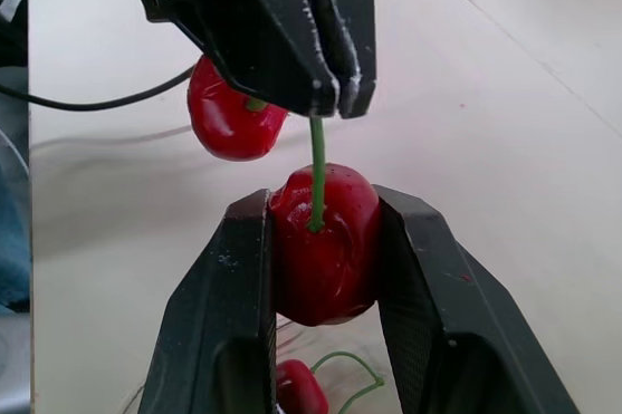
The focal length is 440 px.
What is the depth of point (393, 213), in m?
0.077
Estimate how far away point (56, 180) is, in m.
0.302
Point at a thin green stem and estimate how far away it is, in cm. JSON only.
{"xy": [316, 166], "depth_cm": 7.7}
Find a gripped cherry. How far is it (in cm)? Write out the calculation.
Position in the image: (323, 254)
Opposite edges: (272, 224), (379, 218)
Size in pixels = sqrt((379 - 272)^2 + (224 - 218)^2) = 107 px
Physical size ≈ 1.9 cm
Distance from the camera = focal length * physical size / size in pixels = 440 * 1.9 / 107 = 7.8 cm
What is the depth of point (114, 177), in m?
0.298
